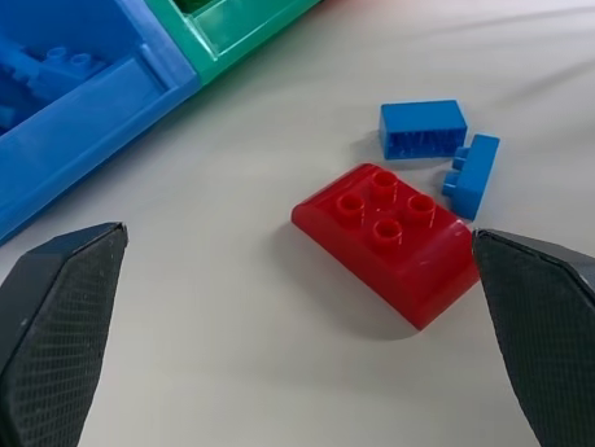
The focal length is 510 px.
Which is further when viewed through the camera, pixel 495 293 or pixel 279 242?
pixel 279 242

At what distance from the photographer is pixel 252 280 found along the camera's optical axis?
0.174m

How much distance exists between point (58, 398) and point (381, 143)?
0.563ft

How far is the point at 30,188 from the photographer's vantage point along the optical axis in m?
0.173

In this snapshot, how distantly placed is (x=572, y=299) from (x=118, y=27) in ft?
0.649

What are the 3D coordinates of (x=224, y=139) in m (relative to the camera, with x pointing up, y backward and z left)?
(0.038, -0.228, 0.033)

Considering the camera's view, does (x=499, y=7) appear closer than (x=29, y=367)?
No

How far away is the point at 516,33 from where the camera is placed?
0.268 metres

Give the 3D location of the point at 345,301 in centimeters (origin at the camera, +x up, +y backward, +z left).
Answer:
(-2.5, -16.8, -1.5)

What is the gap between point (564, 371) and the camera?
0.076 metres

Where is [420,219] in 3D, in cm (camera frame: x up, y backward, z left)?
(0.1, -16.6, -3.9)

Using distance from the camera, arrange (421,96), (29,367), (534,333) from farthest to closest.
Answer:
(421,96) → (534,333) → (29,367)

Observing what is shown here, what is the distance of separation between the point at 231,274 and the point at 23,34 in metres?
0.180

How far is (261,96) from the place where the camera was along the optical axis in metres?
0.249

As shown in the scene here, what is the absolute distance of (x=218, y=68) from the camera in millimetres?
225

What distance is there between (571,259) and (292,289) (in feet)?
0.336

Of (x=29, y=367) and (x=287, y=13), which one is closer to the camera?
(x=29, y=367)

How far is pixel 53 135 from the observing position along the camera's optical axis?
0.592 feet

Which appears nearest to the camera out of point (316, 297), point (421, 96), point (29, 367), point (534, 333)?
point (29, 367)

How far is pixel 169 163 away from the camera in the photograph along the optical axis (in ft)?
0.720

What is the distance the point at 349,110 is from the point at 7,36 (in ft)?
0.609

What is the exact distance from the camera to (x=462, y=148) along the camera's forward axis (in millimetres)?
203

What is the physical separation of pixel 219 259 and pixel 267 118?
8.4 cm
